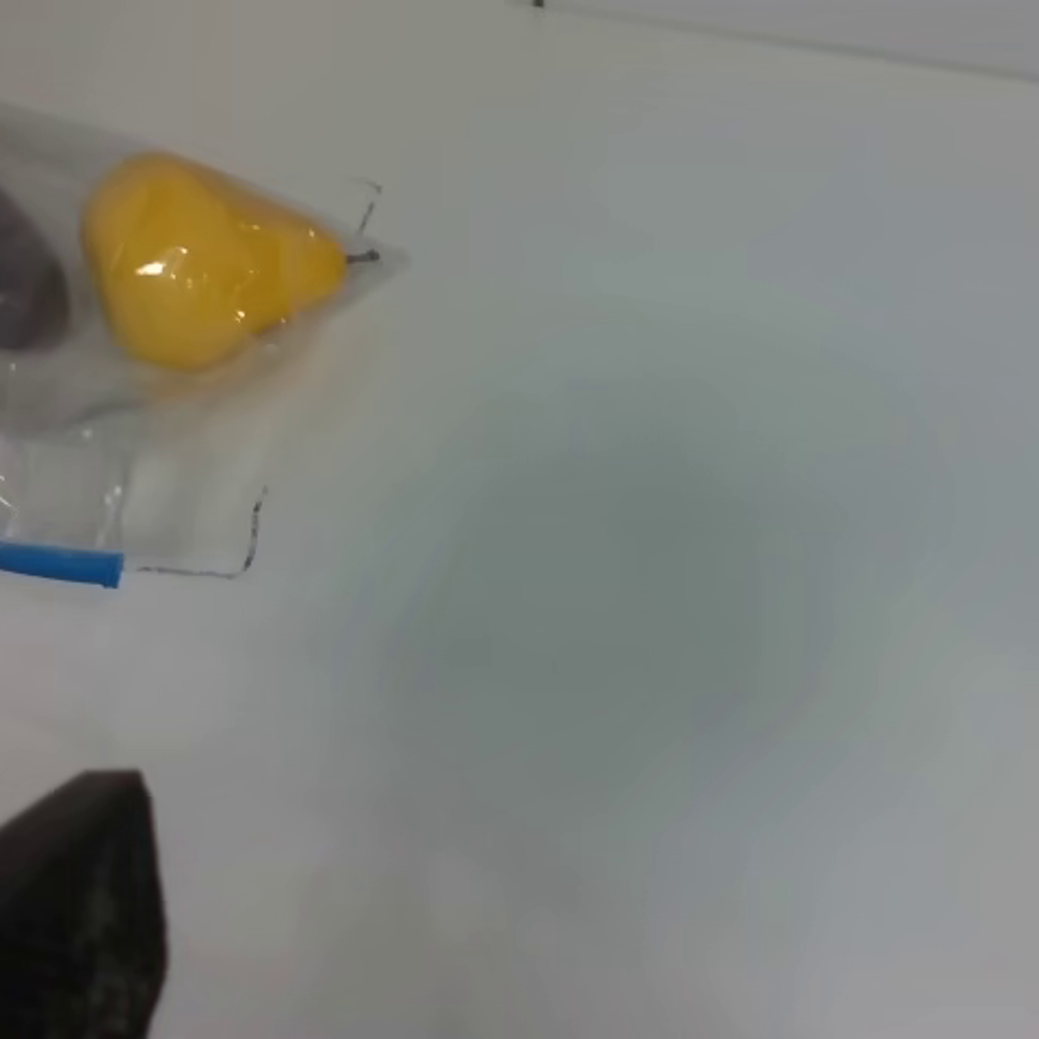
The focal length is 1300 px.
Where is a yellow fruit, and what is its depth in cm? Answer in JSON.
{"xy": [202, 265], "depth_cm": 48.6}
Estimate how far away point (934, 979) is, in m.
0.365
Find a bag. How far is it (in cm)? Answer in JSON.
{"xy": [111, 286], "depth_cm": 48.5}
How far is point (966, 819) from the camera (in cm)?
40.0
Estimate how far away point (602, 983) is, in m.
0.358
